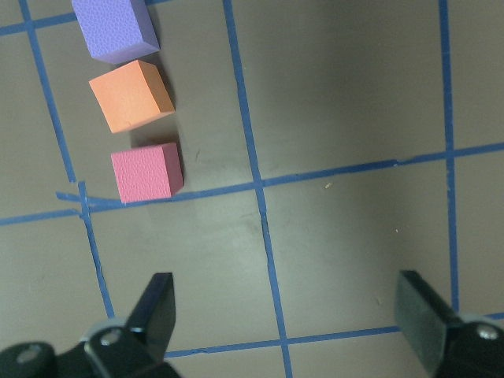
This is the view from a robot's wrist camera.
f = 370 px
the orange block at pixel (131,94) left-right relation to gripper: left
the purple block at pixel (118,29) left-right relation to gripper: left
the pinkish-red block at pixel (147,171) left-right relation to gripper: left
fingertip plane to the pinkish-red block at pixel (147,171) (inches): 10.2
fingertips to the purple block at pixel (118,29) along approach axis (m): 0.247
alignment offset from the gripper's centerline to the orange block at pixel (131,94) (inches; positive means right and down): -6.0, -3.4
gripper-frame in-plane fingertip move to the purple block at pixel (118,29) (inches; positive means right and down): -6.3, -6.0
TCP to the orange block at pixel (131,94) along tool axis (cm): 25.3
